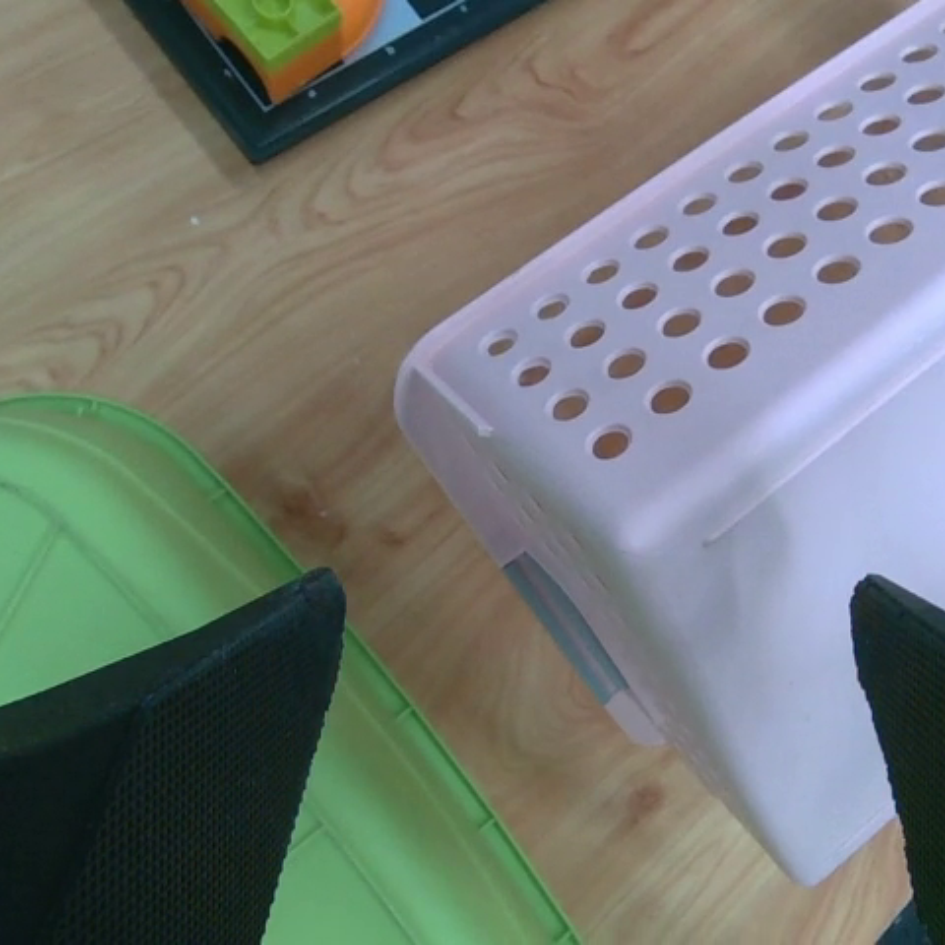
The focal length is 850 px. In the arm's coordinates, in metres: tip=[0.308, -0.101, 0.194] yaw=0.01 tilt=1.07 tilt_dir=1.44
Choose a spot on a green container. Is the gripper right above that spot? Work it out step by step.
Green container: pixel (16, 540)
Where the gripper would land: (481, 610)
Error right in the picture ~ -0.129 m
Error up in the picture ~ 0.012 m
Picture right, in the arm's axes = (cos(yaw), sin(yaw)) = (cos(0.01), sin(0.01)) = (1.000, 0.010)
Picture up, in the arm's axes = (-sin(yaw), cos(yaw)) = (-0.010, 1.000)
Move = error right * picture right + error up * picture up = -0.129 * (1.000, 0.010) + 0.012 * (-0.010, 1.000) = (-0.129, 0.011) m
New position = tip + move = (0.308, -0.101) + (-0.129, 0.011) = (0.179, -0.090) m
Distance to move = sqrt((-0.129)**2 + 0.011**2) = 0.129 m
Lined up (within 0.02 m)? 0.129 >= 0.02, so no
